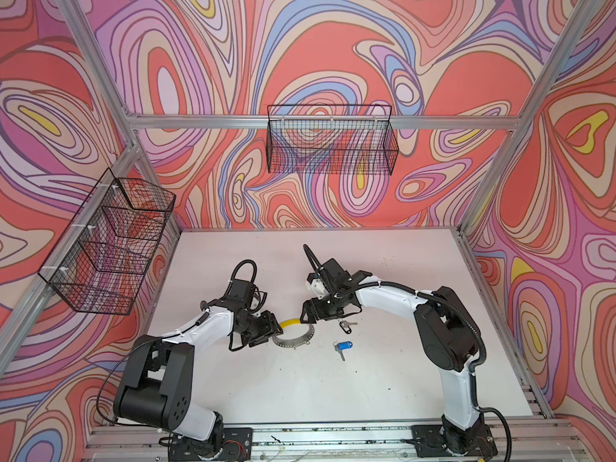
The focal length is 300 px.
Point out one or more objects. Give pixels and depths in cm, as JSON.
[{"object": "key with blue tag", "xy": [347, 345], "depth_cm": 91.9}]
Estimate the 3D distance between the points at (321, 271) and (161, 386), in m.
0.469
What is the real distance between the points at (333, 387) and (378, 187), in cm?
73.3
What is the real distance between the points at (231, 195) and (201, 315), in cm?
67.4
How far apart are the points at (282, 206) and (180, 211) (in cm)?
41.0
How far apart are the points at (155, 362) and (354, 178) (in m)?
0.888
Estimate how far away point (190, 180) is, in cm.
110.1
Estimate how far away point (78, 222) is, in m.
0.721
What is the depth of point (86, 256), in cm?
71.5
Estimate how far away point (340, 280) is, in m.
0.780
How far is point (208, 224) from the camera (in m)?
1.264
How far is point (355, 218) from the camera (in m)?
1.259
